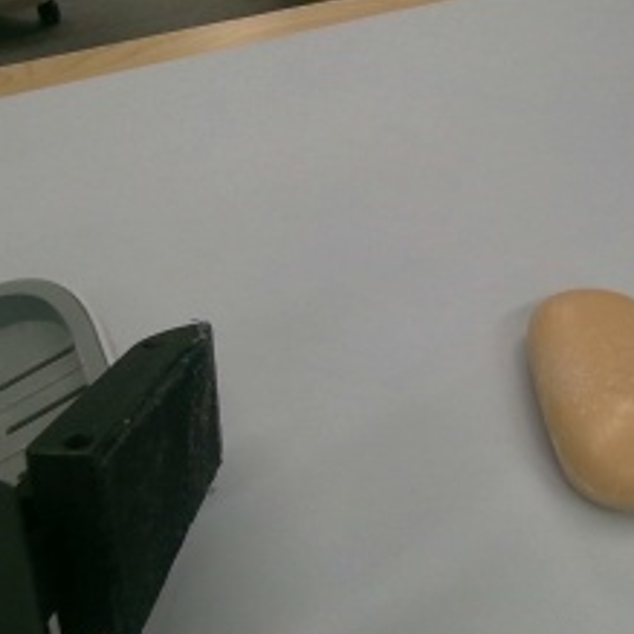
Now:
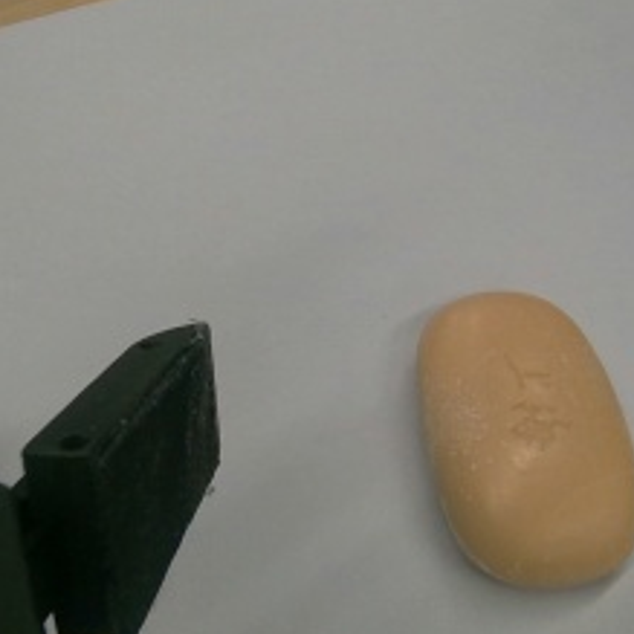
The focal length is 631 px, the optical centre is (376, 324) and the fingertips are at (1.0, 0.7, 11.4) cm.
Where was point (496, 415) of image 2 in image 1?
[599, 375]
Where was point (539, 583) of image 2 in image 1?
[633, 503]
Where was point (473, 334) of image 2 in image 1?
[576, 318]
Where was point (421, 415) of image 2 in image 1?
[534, 375]
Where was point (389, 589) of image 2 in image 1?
[508, 505]
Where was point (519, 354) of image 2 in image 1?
[614, 333]
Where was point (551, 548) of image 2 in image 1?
out of view
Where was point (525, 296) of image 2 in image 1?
[614, 293]
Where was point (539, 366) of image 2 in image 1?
[631, 343]
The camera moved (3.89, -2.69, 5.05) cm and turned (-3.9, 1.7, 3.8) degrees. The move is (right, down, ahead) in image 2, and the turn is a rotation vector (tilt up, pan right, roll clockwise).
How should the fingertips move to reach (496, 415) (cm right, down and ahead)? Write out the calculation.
In image 1: (599, 375)
Lens distortion: small
Without the rotation = (599, 375) rotated by (3.9, -1.7, -3.8) degrees = (579, 318)
Parallax in y = 318 - 415 = -97 px
Pixels from centre = 318 - 324 = -6 px
Depth = (focal length * move down - pixels from centre * move ahead) / parallax = (631 * (-2.69) - (-6) * 5.05) / (-97) = (-1697.39 - (-30.3)) / (-97) = -1667.09 / (-97) = 17.2 cm
Right of the camera = (x - centre x) * depth / focal length = (496 - 376) * 17.2 / 631 = 3.3 cm
Down from the camera = (y - centre y) * depth / focal length = (415 - 324) * 17.2 / 631 = 2.5 cm
From the fingertips = (right, down, depth) - fingertips = (3.3, 2.5, 17.2) - (1.0, 0.7, 11.4) = (2.3, 1.8, 5.8) cm
Between the fingers? no
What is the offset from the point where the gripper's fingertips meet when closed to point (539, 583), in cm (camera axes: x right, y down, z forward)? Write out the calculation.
In image 1: (633, 503)
Lens distortion: small
Without the rotation = (633, 503) rotated by (3.9, -1.7, -3.8) degrees = (617, 439)
Parallax in y = 439 - 583 = -144 px
Pixels from centre = 439 - 324 = 115 px
Depth = (focal length * move down - pixels from centre * move ahead) / parallax = (631 * (-2.69) - 115 * 5.05) / (-144) = (-1697.39 - 580.75) / (-144) = -2278.14 / (-144) = 15.8 cm
Right of the camera = (x - centre x) * depth / focal length = (539 - 376) * 15.8 / 631 = 4.1 cm
Down from the camera = (y - centre y) * depth / focal length = (583 - 324) * 15.8 / 631 = 6.5 cm
From the fingertips = (right, down, depth) - fingertips = (4.1, 6.5, 15.8) - (1.0, 0.7, 11.4) = (3.1, 5.8, 4.4) cm
Between the fingers? no
